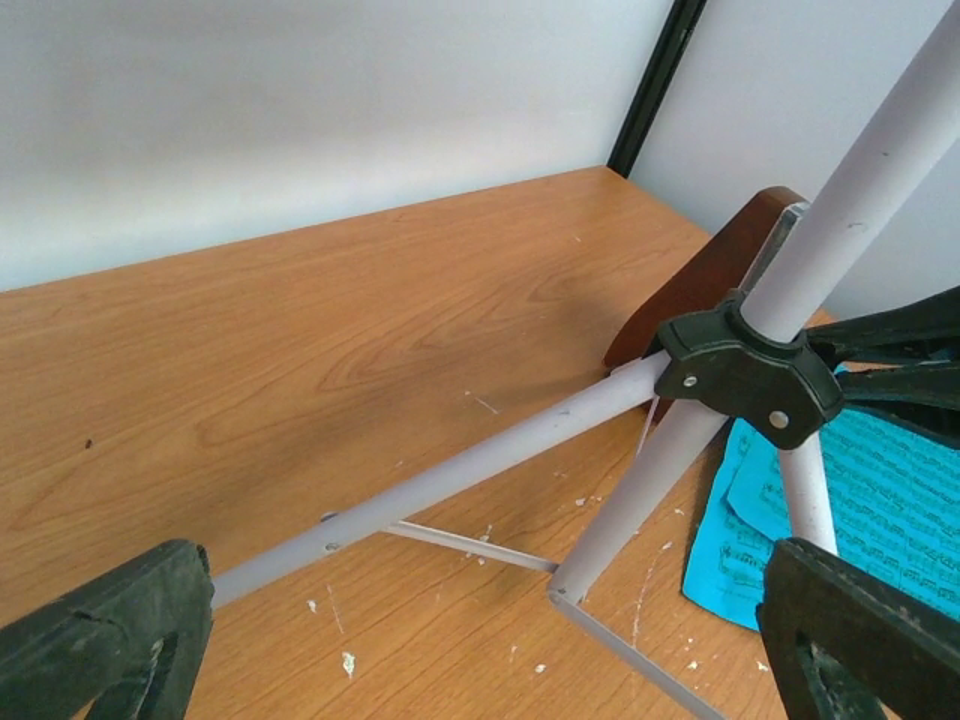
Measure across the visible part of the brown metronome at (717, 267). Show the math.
Actual size: about 20.4 cm
Edge pixels: (614, 368), (795, 193)
Apparent size = sqrt((795 - 614)^2 + (368 - 193)^2) = 252 px
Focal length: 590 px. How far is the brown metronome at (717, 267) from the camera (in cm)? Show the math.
Depth = focal length * actual size / apparent size = 590 * 20.4 / 252 = 47.8 cm
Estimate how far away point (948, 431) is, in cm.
21.6
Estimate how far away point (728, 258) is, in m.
0.432
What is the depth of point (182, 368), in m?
0.430
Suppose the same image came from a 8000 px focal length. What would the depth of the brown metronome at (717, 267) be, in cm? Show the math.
Depth = focal length * actual size / apparent size = 8000 * 20.4 / 252 = 647.6 cm
